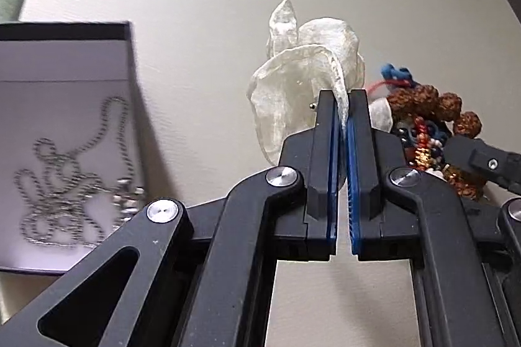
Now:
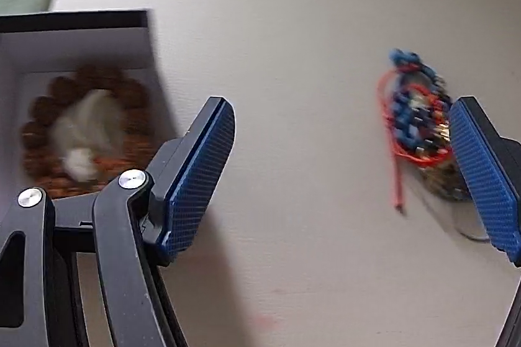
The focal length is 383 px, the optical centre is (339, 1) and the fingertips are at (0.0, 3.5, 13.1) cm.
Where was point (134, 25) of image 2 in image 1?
[113, 38]
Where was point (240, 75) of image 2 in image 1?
[218, 88]
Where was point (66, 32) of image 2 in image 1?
[40, 43]
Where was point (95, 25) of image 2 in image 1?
[72, 36]
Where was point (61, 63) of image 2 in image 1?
[35, 74]
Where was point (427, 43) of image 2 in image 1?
[414, 56]
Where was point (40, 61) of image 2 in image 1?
[12, 71]
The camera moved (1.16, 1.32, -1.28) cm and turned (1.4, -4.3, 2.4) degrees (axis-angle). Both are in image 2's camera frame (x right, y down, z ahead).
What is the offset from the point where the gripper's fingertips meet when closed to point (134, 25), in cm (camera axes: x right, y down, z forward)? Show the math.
In image 1: (113, 38)
Lens distortion: too large to triangulate
Estimated depth ≈ 18.4 cm
Right of the camera ≈ -11.0 cm
Down from the camera ≈ 1.3 cm
From the fingertips = (right, down, depth) − fingertips = (-11.0, 1.3, 18.4) − (0.0, 3.5, 13.1) = (-11.0, -2.2, 5.3) cm
Between the fingers? no
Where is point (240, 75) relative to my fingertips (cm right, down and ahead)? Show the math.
In image 1: (218, 88)
Lens distortion: too large to triangulate
Estimated depth ≈ 24.2 cm
Right of the camera ≈ -6.5 cm
Down from the camera ≈ 4.8 cm
From the fingertips = (right, down, depth) − fingertips = (-6.5, 4.8, 24.2) − (0.0, 3.5, 13.1) = (-6.5, 1.3, 11.1) cm
Between the fingers? no
